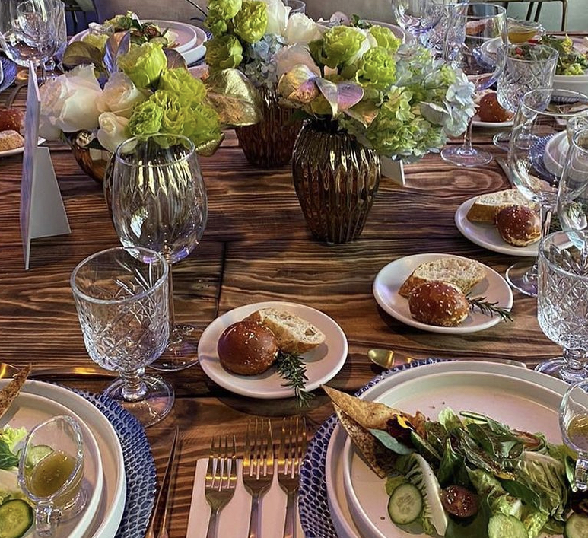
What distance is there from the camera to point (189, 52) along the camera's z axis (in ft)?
6.62

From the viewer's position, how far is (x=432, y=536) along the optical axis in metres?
0.78

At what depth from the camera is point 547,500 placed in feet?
2.63

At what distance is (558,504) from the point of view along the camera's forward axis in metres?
0.80

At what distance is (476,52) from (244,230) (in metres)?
0.64

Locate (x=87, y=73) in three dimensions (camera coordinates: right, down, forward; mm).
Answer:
(-321, -304, 1214)

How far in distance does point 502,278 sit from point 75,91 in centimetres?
70

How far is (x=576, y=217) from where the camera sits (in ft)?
3.73

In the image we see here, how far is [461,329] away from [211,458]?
1.35 feet

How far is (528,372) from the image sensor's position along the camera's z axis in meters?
0.98

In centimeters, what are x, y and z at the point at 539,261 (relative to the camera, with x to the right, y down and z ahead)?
(31, -1, 99)

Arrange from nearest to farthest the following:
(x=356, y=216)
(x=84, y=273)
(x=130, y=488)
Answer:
1. (x=130, y=488)
2. (x=84, y=273)
3. (x=356, y=216)

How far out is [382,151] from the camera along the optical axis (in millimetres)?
1210

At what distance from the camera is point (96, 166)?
1473 mm

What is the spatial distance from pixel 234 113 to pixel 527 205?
523mm

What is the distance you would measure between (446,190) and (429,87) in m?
0.35

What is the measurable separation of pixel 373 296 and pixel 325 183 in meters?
0.20

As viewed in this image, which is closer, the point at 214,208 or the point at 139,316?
the point at 139,316

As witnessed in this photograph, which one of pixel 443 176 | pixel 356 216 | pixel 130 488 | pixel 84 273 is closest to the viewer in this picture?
pixel 130 488

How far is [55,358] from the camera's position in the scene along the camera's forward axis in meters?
1.10

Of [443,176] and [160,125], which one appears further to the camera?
[443,176]

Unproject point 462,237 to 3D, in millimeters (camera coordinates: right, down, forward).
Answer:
(288, -54, 1366)

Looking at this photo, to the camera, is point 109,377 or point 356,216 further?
point 356,216
